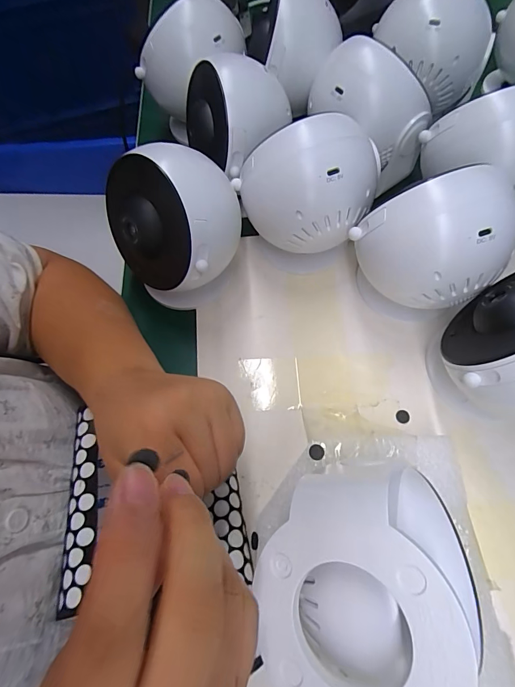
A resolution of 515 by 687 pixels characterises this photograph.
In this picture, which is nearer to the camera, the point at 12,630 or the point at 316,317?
the point at 12,630

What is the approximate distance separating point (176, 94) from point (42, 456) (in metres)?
0.353

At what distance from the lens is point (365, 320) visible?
1.068ft

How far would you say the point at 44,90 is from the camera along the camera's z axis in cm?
102.8

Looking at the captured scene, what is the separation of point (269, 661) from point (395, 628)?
0.056m

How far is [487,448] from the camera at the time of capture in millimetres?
280

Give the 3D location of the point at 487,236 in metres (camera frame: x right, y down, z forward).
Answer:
(0.141, -0.066, 0.222)

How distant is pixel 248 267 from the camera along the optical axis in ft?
1.155

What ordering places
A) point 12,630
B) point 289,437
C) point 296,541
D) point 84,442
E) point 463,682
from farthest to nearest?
point 289,437, point 84,442, point 12,630, point 296,541, point 463,682

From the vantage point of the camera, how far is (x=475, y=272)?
0.769 ft

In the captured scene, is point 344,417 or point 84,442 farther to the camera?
point 344,417

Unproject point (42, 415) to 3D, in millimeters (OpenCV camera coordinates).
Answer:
(-148, 49, 254)

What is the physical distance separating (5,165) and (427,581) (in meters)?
0.937

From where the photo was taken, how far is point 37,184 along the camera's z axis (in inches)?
29.83

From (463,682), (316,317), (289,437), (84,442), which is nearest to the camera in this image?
(463,682)

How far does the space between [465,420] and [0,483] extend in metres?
0.322

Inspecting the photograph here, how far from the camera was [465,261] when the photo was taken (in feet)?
0.755

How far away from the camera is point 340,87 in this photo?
291 millimetres

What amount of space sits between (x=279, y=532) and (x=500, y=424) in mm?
214

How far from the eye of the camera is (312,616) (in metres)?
0.173

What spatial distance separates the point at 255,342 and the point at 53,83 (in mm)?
1149

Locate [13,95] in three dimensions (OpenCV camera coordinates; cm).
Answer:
(-68.5, -69.7, 101.8)
